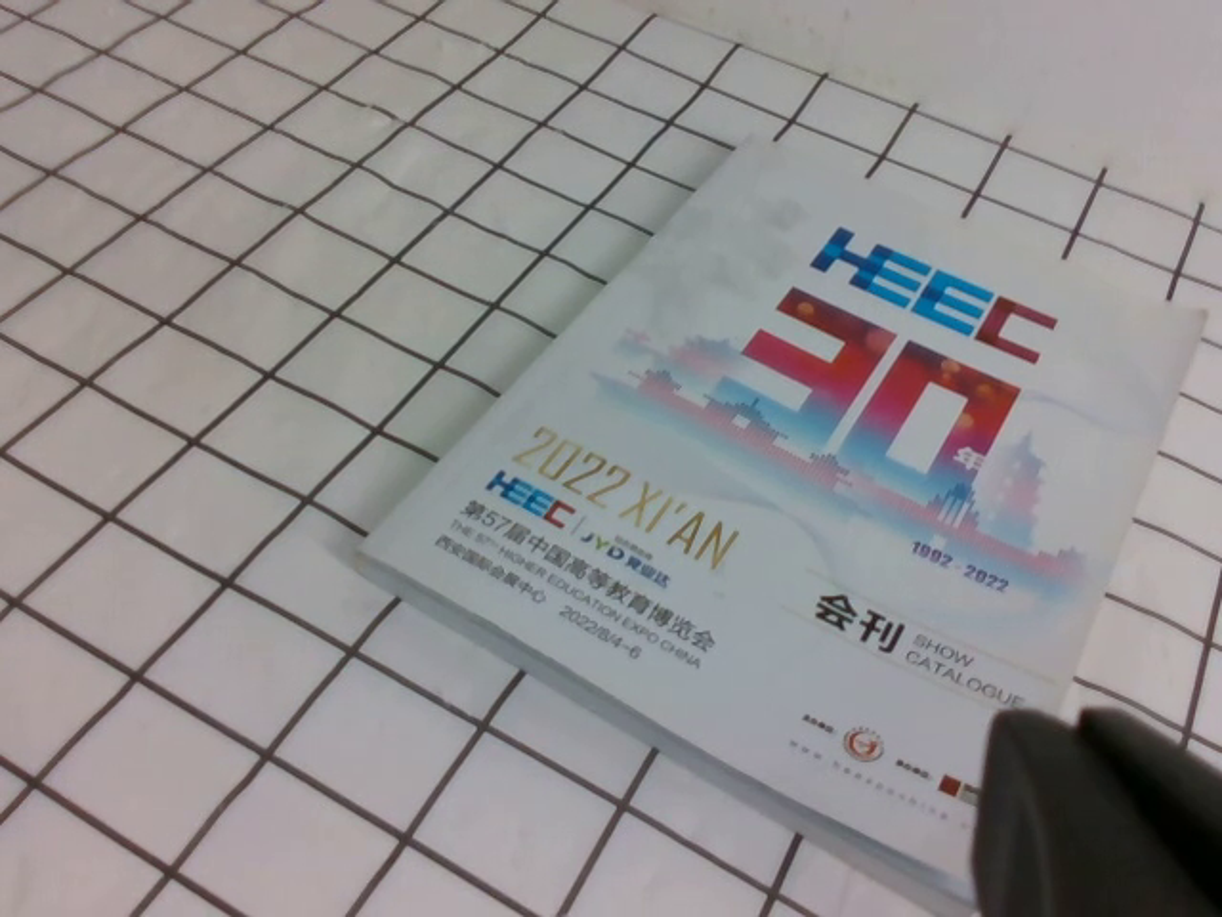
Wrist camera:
Edge to edge, how wide is the book? Roughly is fine. Write numbers in words.
=> Two hundred fifteen millimetres.
